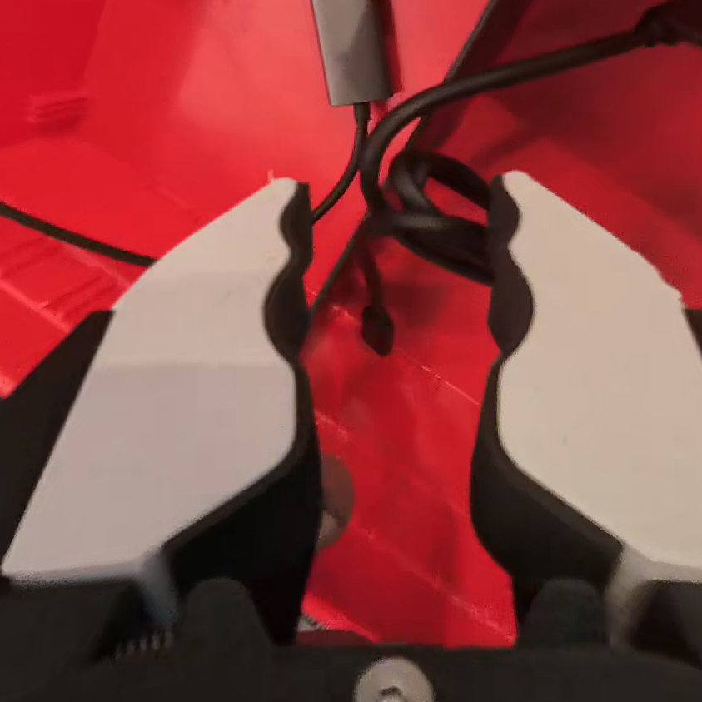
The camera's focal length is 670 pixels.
<question>In this picture, how far from the camera is pixel 107,168?
A) 0.263 metres
B) 0.187 metres</question>
<answer>A</answer>
<question>Compared with pixel 347,1, is pixel 304,151 closer to the camera?
A) Yes
B) No</question>
<answer>B</answer>
<question>From pixel 46,604, how far is pixel 206,410?
A) 0.011 metres
B) 0.024 metres</question>
<answer>B</answer>
<question>How far is pixel 206,410 from me, looking through this camera?
A) 0.038 metres
B) 0.081 metres</question>
<answer>B</answer>
<question>How far off is pixel 46,604 from whoever took this picture?
A) 0.267 metres
B) 0.033 metres
C) 0.133 metres
D) 0.066 metres</question>
<answer>D</answer>
